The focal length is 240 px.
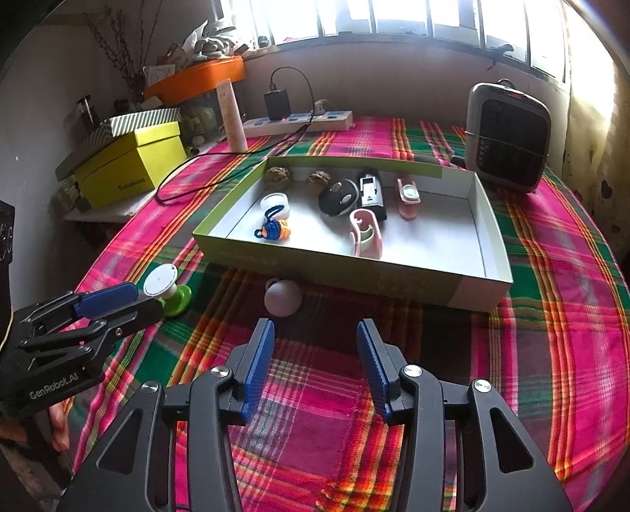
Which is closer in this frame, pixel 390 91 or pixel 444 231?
pixel 444 231

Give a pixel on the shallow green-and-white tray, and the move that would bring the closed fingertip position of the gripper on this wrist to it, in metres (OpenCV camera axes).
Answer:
[354,272], offset (0.025, -0.031, 0.020)

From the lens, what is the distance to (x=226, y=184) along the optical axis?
31.6 cm

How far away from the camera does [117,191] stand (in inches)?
14.95

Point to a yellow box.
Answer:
[130, 166]

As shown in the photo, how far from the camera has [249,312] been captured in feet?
0.559

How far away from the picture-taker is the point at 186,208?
11.61 inches

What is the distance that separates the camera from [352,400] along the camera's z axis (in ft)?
0.394

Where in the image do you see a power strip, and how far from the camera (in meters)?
[299,120], 0.419 meters

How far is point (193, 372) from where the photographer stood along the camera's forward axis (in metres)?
0.141

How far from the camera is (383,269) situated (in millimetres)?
140

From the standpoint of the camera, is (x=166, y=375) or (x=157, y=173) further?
(x=157, y=173)

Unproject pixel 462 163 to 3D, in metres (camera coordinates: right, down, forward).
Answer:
(0.212, -0.143, 0.274)

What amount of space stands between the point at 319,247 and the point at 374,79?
0.525 metres

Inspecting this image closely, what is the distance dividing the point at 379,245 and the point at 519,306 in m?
0.125

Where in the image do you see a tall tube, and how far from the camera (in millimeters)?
[232,114], 345 millimeters

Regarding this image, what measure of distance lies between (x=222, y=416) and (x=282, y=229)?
16.6 cm

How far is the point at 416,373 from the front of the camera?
7.4 centimetres

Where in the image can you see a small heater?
(506,138)

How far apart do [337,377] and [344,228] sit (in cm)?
12.9

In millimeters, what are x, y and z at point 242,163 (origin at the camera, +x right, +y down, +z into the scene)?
(-117, -166, 362)

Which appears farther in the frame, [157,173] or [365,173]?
[157,173]

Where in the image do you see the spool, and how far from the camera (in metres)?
[167, 290], 0.158 metres
